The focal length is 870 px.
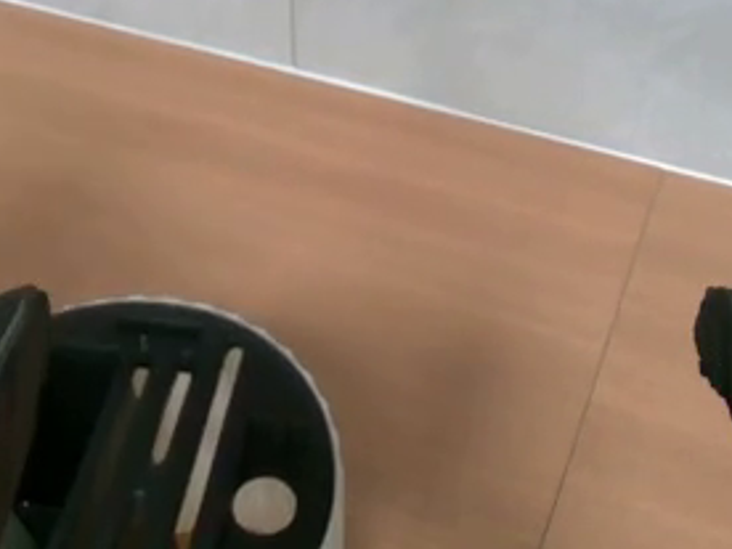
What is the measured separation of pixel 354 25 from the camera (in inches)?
28.55

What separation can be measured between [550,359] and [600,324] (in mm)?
51

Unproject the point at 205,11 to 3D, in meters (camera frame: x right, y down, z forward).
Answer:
(-0.144, -0.233, 0.779)

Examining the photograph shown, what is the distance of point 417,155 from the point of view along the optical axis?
731mm

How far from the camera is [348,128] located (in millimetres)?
760

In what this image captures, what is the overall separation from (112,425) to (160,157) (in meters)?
0.47

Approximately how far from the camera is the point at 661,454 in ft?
1.78

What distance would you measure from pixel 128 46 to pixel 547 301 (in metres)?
0.48

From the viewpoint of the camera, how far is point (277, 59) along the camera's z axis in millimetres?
783

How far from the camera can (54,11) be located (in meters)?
0.86

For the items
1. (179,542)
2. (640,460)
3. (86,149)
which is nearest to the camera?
(179,542)

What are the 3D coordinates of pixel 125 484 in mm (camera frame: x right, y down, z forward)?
(-80, 69, 278)

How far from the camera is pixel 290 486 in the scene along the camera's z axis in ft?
0.94

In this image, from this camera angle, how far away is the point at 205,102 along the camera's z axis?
0.78 metres

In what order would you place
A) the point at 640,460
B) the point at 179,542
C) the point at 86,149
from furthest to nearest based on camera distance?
the point at 86,149 → the point at 640,460 → the point at 179,542

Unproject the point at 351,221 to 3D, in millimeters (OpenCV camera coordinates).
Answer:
(-13, -41, 678)

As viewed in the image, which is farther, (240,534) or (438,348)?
(438,348)

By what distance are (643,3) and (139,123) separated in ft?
1.37

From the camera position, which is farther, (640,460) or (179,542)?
(640,460)

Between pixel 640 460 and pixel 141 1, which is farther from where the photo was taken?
pixel 141 1

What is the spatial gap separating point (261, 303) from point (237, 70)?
0.29 metres

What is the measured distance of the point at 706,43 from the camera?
0.62 metres

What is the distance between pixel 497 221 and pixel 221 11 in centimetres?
31.2
